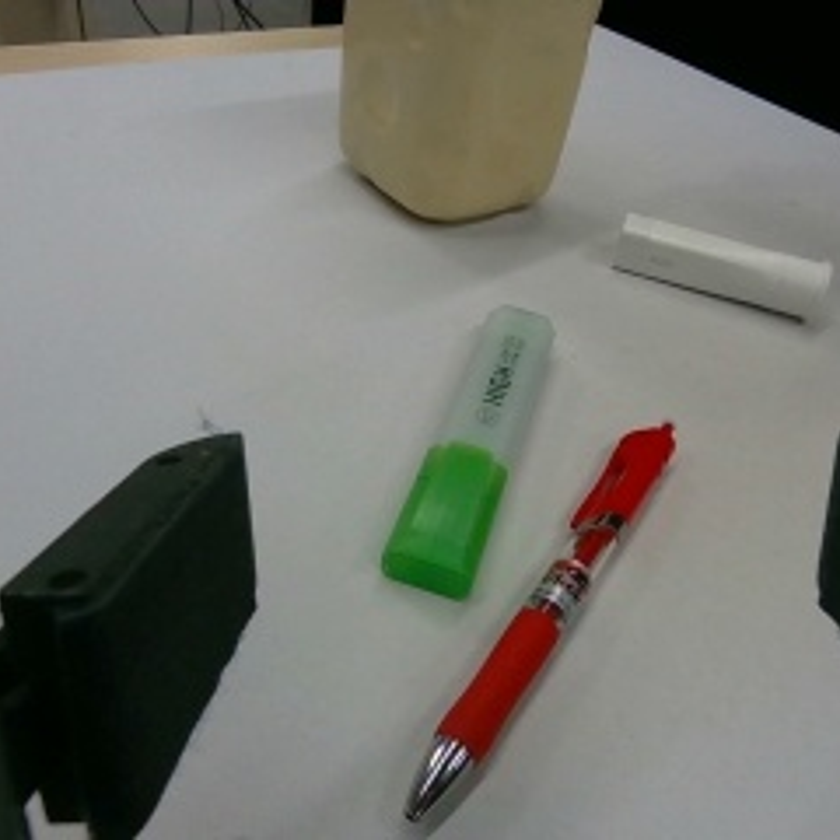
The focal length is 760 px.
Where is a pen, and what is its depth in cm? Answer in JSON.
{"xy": [467, 733], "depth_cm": 15.8}
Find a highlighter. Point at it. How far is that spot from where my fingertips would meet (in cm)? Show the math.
Where the fingertips would meet: at (544, 471), depth ≈ 11.4 cm
Highlighter: at (439, 533), depth ≈ 19.3 cm
Ahead = object depth - fingertip depth = 19.3 - 11.4 = 7.9 cm
Right of the fingertips ≈ -2.0 cm
Down from the fingertips ≈ 2.1 cm
Total distance = sqrt(ahead^2 + right^2 + down^2) = sqrt(7.9^2 + (-2.0)^2 + 2.1^2) = 8.4 cm
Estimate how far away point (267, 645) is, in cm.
17.4
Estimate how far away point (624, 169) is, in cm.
42.6
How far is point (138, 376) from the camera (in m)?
0.231
